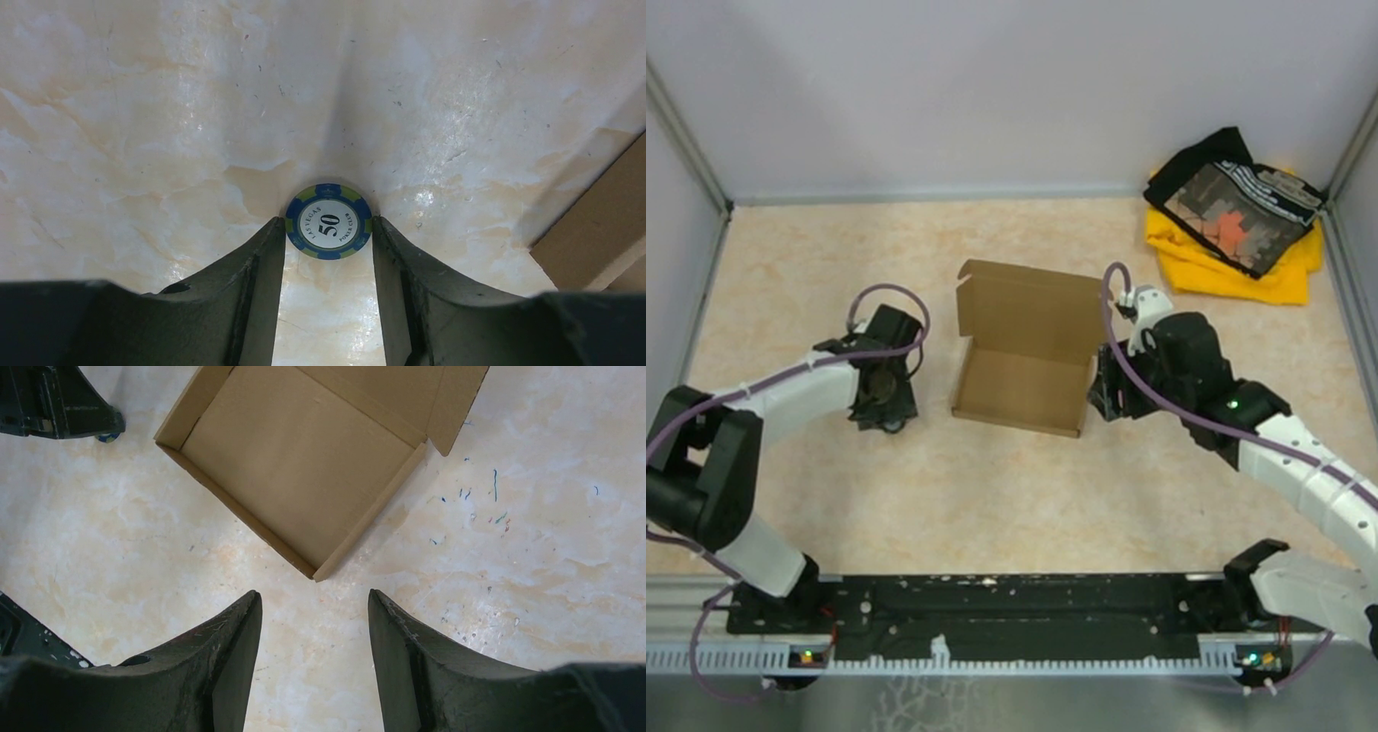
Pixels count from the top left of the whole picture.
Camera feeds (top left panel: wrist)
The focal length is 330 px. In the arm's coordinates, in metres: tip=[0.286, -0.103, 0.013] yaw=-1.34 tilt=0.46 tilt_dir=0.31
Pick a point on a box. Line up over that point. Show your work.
Box: pixel (603, 229)
Going straight down, the gripper lands at: (328, 225)
Gap right in the picture: about 0.108 m
Gap up in the picture: about 0.012 m
Picture right, in the arm's axes = (cos(yaw), sin(yaw)) = (cos(-1.34), sin(-1.34)) = (0.229, -0.973)
Picture up, in the arm's axes = (-sin(yaw), cos(yaw)) = (0.973, 0.229)
Move = gap right * picture right + gap up * picture up = 0.108 * (0.229, -0.973) + 0.012 * (0.973, 0.229) = (0.036, -0.102) m
Target = tip + move = (0.286, -0.103) + (0.036, -0.102) = (0.322, -0.205) m
Distance to move = sqrt(0.036^2 + (-0.102)^2) = 0.108 m
Lined up already (within 0.02 m)? 0.108 >= 0.02, so no
